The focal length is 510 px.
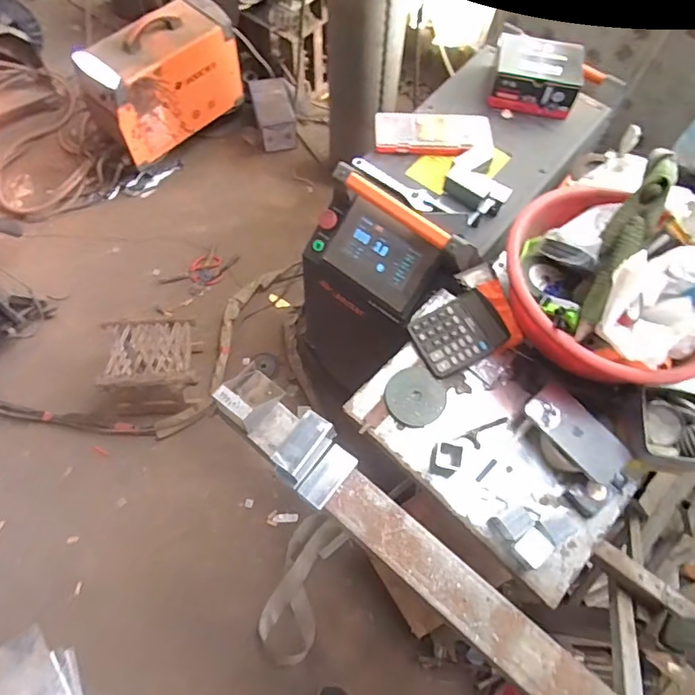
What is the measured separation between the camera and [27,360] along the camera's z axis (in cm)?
154.9

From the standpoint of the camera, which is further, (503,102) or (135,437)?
(135,437)

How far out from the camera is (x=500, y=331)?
2.864ft

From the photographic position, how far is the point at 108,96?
1.620 meters

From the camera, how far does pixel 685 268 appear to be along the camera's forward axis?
0.825 m

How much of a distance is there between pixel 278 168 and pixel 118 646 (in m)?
1.661

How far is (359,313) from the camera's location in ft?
3.716

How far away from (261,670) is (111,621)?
42.3 cm

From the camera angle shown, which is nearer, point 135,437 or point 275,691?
point 275,691

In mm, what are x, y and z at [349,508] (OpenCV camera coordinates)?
(2, 222, 696)

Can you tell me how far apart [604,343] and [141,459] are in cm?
124.3

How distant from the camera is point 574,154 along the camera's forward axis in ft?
3.683

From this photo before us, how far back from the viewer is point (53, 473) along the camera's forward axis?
146.6cm

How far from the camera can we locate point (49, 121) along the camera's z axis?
2101mm

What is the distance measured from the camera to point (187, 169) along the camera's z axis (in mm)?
1990

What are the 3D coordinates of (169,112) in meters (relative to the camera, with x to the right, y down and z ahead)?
(-0.628, -0.830, 1.787)

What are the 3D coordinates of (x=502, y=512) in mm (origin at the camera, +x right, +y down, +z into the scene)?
(237, 252, 774)

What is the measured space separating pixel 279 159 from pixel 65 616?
5.496ft

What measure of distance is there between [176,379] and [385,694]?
0.965 m

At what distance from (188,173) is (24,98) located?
76.6 centimetres

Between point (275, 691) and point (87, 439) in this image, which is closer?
point (275, 691)

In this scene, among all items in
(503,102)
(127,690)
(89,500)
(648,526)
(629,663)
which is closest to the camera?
(629,663)

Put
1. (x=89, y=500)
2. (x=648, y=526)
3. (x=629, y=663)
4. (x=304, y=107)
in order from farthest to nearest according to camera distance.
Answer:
(x=304, y=107) → (x=89, y=500) → (x=648, y=526) → (x=629, y=663)
